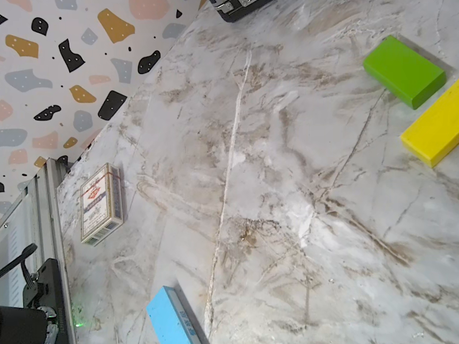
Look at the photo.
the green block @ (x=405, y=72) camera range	25cm.
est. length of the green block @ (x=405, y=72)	6cm.
